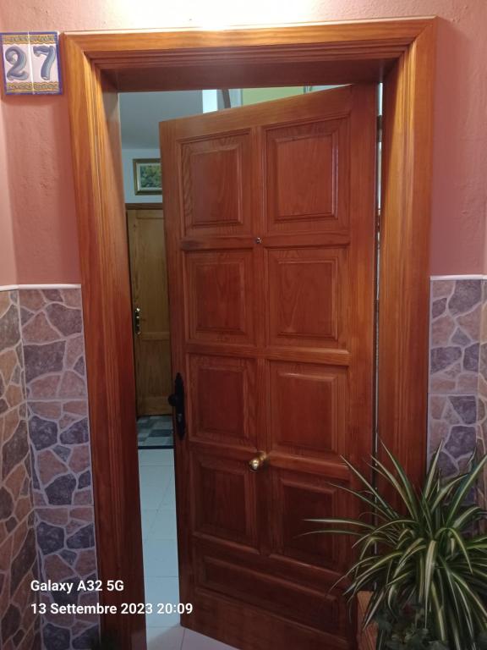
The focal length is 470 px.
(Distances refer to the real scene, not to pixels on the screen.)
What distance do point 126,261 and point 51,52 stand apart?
0.60 metres

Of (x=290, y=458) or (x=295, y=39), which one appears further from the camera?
(x=290, y=458)

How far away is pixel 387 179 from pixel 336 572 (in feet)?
4.35

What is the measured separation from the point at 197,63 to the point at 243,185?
462 millimetres

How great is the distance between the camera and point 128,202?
453 cm

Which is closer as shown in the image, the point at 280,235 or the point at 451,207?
the point at 451,207

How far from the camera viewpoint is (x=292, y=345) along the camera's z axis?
63.8 inches

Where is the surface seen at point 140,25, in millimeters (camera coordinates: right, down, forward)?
(-275, -800, 1248)

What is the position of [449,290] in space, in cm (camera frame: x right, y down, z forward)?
(56, -9, 127)

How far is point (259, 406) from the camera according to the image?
1699 mm

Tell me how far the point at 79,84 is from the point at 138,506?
1295 millimetres

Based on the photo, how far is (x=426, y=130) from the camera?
122 centimetres

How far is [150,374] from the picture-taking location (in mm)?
4734

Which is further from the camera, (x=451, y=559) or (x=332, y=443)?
(x=332, y=443)

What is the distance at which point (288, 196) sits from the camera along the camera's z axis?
5.17 feet

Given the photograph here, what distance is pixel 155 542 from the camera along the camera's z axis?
2.59m

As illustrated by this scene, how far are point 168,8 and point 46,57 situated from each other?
36cm

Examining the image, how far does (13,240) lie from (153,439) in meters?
3.12

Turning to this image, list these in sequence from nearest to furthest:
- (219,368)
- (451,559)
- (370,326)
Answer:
(451,559), (370,326), (219,368)

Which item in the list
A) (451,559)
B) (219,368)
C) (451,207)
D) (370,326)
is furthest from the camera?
(219,368)

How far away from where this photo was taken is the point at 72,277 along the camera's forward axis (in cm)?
134

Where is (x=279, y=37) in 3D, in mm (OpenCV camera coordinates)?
(93, -746, 1212)

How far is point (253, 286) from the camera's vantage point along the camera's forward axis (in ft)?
5.47
